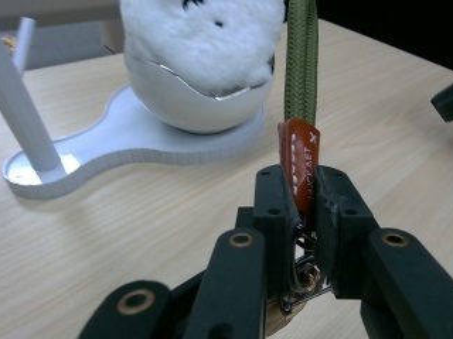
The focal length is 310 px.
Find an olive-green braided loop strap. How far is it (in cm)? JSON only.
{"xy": [302, 17], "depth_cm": 13.2}
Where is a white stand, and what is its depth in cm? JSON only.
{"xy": [129, 137], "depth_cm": 28.1}
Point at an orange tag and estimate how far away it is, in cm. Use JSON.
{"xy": [297, 133], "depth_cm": 12.2}
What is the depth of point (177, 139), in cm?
28.8
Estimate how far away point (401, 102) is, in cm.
42.2
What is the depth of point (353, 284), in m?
0.080
